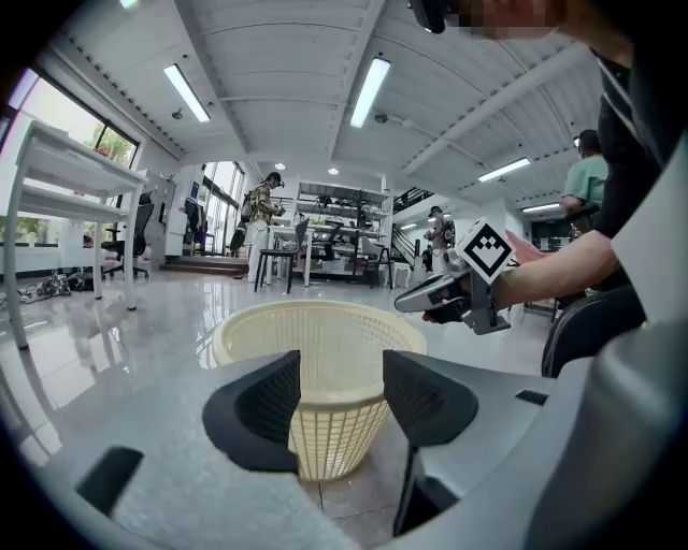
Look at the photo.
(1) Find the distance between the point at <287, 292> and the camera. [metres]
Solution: 1.634m
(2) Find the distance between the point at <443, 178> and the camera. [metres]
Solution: 3.731m
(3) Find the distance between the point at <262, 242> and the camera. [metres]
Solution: 2.054m
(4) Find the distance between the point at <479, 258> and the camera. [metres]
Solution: 0.174m
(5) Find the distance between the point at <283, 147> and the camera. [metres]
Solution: 3.086m
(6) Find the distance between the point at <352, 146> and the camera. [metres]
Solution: 3.058m
